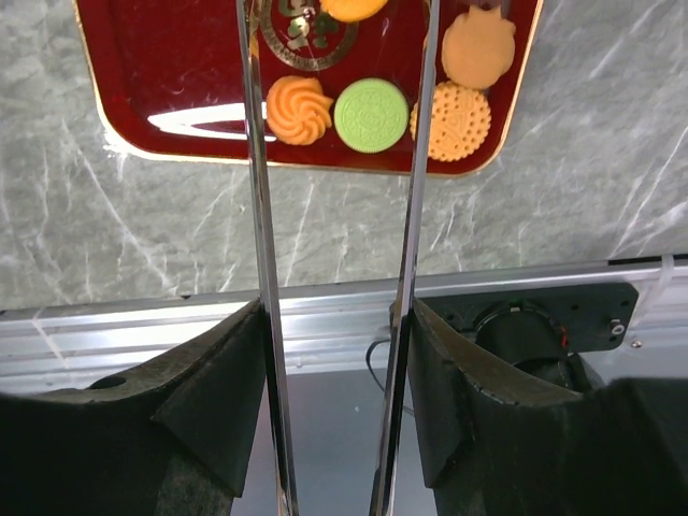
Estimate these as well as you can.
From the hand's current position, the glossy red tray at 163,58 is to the left.
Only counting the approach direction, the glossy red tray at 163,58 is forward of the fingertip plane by 16.2 centimetres.
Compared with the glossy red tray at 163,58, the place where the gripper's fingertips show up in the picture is lower.
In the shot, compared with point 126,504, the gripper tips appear higher.
